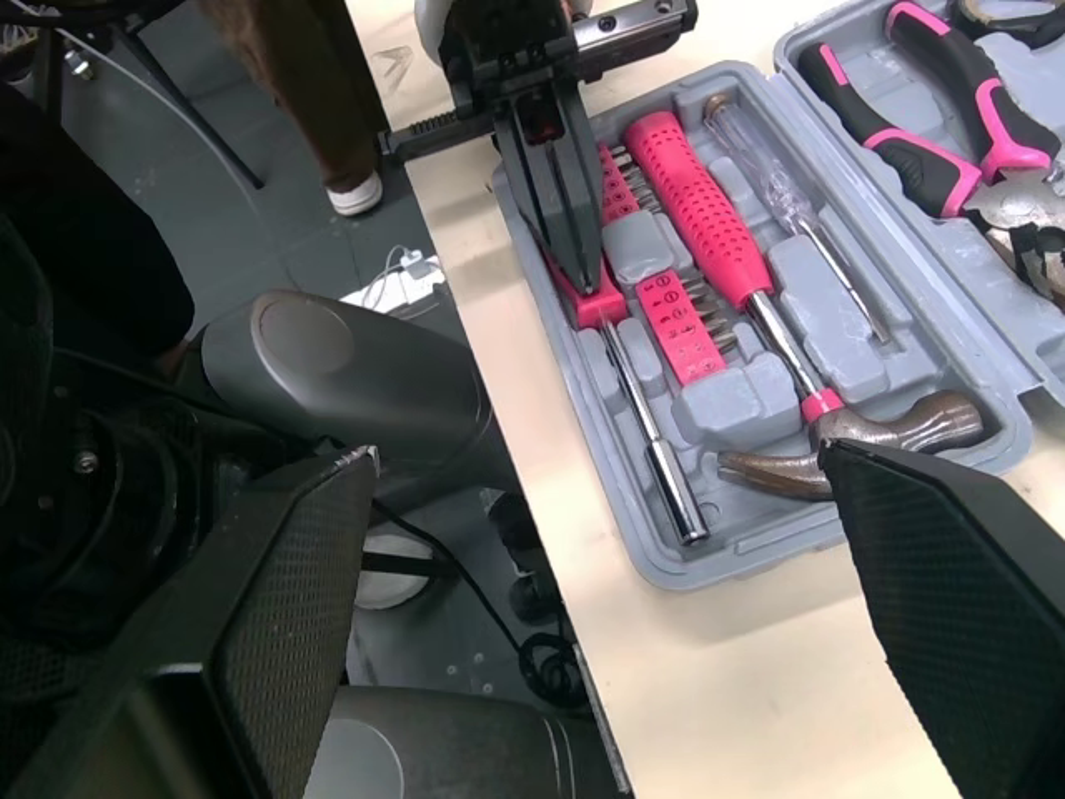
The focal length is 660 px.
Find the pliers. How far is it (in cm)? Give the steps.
Pixel: (1010, 195)
Opposite edges: (912, 199), (1016, 106)
Apparent size = sqrt((1016 - 912)^2 + (199 - 106)^2) = 140 px
True size ≈ 4.9 cm
Depth = focal length * true size / apparent size = 660 * 4.9 / 140 = 23.1 cm
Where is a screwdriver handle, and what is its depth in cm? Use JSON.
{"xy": [941, 182], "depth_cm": 22.3}
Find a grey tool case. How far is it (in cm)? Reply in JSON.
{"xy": [974, 332], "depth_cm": 19.9}
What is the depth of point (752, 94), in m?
0.266
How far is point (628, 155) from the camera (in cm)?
27.5
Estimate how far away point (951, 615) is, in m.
0.070
